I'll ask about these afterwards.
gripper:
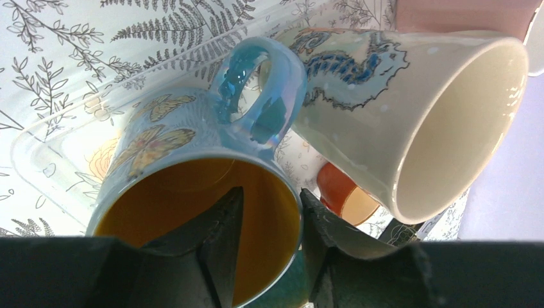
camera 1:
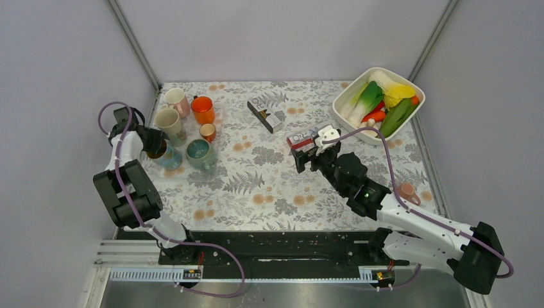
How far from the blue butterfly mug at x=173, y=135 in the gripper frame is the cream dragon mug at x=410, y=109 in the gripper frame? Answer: 9.5 cm
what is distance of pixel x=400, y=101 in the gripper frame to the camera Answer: 10.7 cm
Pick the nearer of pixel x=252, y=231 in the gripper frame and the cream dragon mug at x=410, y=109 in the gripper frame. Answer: the cream dragon mug at x=410, y=109 in the gripper frame
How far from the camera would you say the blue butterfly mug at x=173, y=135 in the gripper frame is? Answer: 11.6 cm
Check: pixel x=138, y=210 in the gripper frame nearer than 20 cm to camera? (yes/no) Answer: yes
